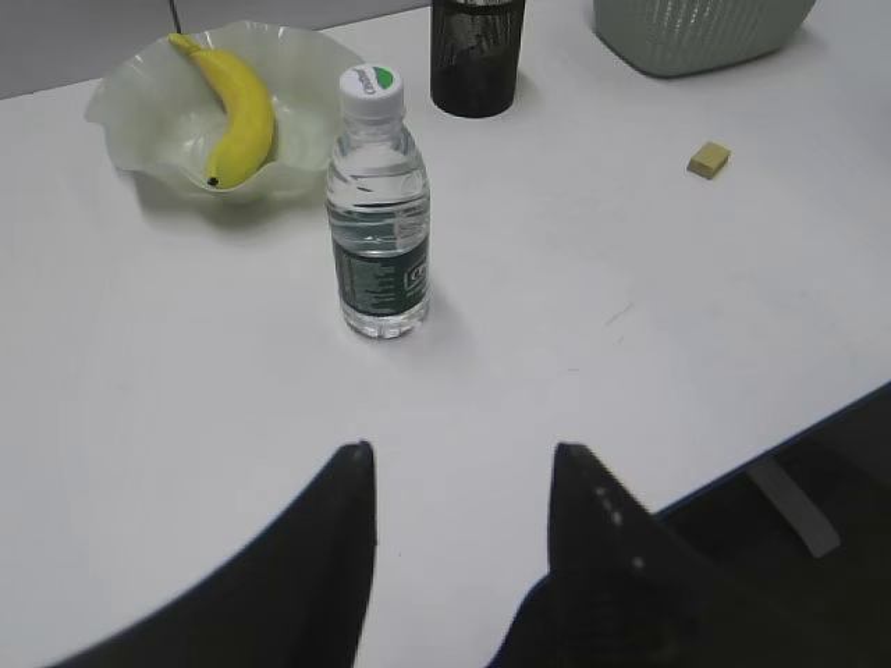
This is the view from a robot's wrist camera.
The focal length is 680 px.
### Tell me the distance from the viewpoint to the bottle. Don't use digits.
thirty-six centimetres

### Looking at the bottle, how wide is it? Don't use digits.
six centimetres

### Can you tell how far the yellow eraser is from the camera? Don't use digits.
fifty-six centimetres

